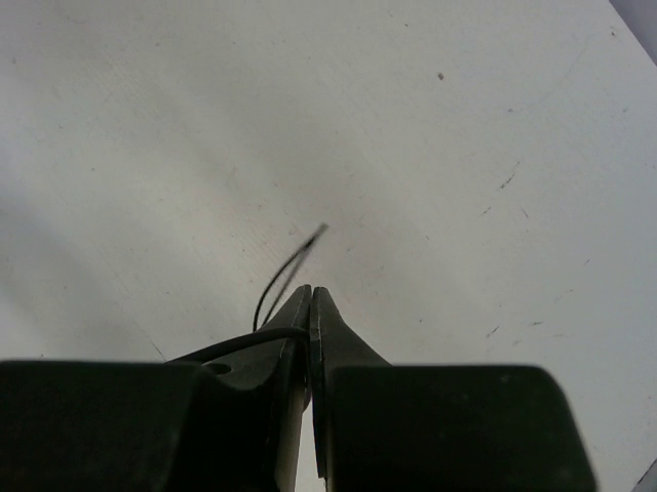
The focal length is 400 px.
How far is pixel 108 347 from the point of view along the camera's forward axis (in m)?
0.28

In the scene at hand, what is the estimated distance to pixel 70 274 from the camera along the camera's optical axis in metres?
0.28

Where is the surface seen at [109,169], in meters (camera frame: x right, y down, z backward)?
(-0.161, -0.061, -0.293)

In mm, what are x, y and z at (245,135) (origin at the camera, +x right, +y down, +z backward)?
(-65, -92, -316)

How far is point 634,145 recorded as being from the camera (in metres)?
0.39

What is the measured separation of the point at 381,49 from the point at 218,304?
257 millimetres

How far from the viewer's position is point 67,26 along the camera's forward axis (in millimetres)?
299

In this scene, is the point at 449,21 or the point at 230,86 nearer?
the point at 230,86

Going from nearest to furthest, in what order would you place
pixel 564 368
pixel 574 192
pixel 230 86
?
pixel 230 86, pixel 564 368, pixel 574 192

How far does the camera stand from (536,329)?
0.35 metres

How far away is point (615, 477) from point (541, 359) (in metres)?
0.12

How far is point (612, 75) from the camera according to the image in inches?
15.64

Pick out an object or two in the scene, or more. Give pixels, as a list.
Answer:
- cable [257, 336]

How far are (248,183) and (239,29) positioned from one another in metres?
0.13

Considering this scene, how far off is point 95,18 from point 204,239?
190mm

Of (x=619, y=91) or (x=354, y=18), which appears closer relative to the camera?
(x=354, y=18)

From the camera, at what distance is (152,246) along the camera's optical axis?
29.2cm

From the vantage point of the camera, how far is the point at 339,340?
0.310 feet
